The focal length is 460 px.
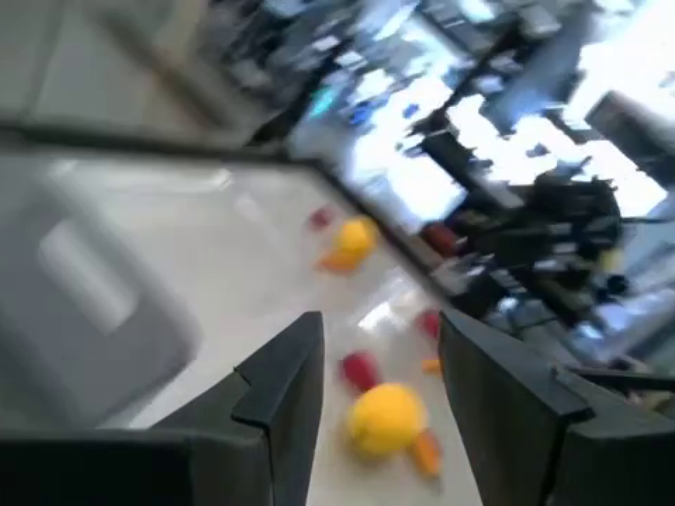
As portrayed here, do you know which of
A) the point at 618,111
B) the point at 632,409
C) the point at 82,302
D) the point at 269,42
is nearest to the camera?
the point at 632,409

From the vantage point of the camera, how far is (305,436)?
0.267 ft

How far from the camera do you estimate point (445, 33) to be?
11.761ft

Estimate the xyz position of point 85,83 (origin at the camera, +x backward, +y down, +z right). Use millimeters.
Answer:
(-2468, -923, -1375)

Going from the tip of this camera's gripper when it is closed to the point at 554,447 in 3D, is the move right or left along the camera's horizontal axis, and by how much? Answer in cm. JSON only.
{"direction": "right", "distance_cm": 1.9}

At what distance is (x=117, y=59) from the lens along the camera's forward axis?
302.4cm

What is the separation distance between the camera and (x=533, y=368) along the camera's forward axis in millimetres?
74

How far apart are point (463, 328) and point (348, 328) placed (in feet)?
1.28

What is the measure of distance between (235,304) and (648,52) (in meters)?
3.85

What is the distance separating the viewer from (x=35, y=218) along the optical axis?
222 mm

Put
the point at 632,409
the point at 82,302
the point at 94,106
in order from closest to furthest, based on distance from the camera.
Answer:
the point at 632,409
the point at 82,302
the point at 94,106

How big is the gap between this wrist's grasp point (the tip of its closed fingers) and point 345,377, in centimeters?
30.4

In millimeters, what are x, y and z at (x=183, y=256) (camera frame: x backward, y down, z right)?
(-383, 3, -129)

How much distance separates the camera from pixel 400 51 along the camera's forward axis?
3763 mm

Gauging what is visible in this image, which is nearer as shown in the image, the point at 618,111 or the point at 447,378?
the point at 447,378

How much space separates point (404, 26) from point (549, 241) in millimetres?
3726

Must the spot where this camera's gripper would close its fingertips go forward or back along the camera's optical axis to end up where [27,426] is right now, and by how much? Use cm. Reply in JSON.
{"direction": "forward", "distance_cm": 9.8}

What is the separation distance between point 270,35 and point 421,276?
166.01 inches

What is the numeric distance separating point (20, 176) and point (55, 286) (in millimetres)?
55

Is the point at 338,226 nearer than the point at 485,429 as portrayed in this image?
No

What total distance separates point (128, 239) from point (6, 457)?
0.35 m

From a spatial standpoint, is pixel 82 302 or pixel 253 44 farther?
pixel 253 44

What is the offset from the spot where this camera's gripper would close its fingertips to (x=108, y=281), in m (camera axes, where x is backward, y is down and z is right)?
(-0.104, -0.007, -0.117)

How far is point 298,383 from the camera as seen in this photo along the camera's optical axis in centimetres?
7.3

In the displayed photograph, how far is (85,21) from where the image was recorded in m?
3.15

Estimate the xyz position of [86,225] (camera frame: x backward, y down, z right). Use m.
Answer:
(-0.216, -0.013, -0.120)

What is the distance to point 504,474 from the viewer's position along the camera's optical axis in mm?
73
